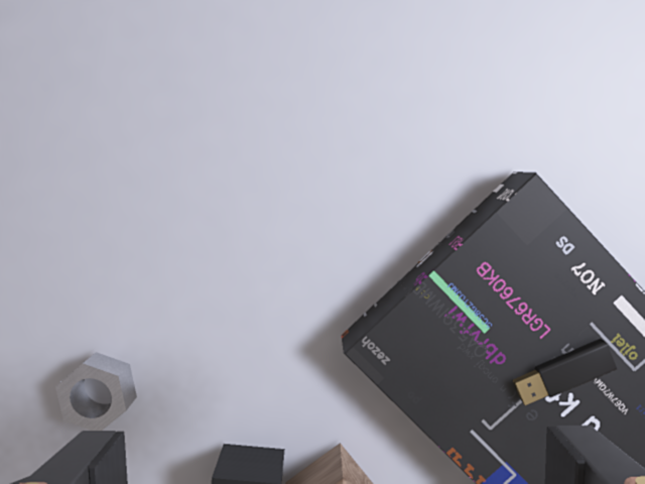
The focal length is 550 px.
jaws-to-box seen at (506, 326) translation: right by 8cm, then up by 0cm, then forward by 12cm
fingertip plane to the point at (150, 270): 15cm
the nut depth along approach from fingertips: 14cm
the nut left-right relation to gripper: left
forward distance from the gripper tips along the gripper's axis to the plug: 12cm
